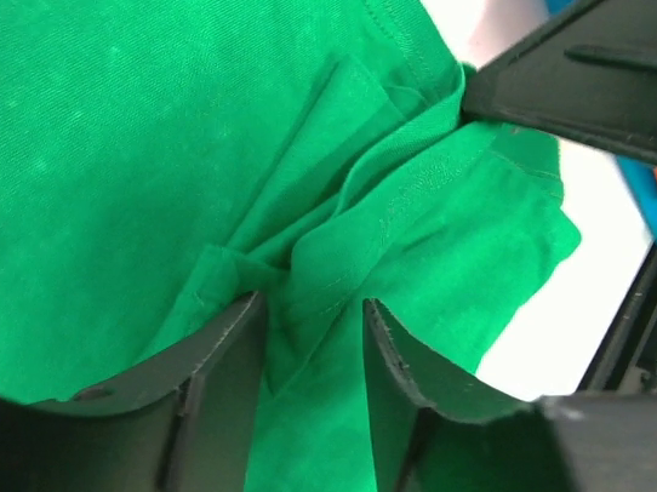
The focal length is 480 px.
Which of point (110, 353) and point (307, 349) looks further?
point (307, 349)

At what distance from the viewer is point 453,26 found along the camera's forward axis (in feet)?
0.67

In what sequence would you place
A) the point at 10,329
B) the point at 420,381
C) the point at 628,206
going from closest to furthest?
the point at 420,381 < the point at 10,329 < the point at 628,206

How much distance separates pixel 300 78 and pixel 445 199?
0.07m

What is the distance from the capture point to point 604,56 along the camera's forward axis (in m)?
0.13

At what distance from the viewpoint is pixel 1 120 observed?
126 mm

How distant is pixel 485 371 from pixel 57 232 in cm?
18.2

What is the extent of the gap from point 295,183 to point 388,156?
0.04m

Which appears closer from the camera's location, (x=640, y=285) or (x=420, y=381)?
(x=420, y=381)

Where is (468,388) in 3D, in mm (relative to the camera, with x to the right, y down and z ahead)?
(23, 23, 78)

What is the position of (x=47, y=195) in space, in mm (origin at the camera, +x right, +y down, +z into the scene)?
(-78, -14, 131)

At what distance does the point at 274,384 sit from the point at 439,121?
0.11m

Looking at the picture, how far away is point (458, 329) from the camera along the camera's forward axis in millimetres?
196

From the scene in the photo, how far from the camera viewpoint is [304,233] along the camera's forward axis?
0.16 metres

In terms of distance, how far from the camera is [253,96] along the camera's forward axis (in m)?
0.16

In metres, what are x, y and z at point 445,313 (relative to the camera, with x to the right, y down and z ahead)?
(0.048, 0.027, 0.193)

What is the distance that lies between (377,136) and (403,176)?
0.79 inches

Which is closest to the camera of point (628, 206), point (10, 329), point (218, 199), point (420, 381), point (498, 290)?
point (420, 381)

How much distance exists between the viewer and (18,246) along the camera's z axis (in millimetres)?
128

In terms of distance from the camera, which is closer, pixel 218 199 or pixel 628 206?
pixel 218 199

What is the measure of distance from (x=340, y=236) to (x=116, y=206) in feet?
0.23

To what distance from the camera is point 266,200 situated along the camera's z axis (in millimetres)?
160

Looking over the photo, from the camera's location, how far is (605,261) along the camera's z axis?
0.27m
